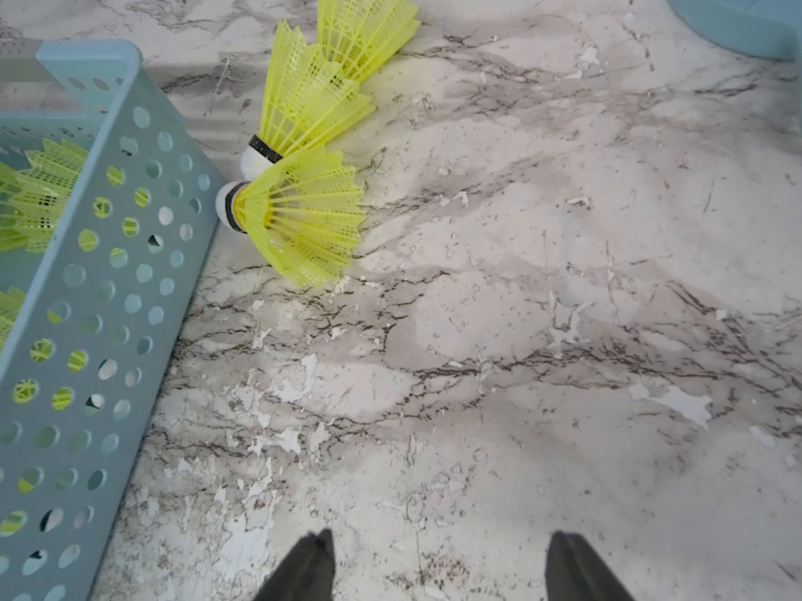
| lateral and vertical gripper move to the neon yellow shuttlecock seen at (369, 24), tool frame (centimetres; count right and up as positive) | (-3.5, 11.2) |
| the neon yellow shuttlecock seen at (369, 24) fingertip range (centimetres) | 25.4 |
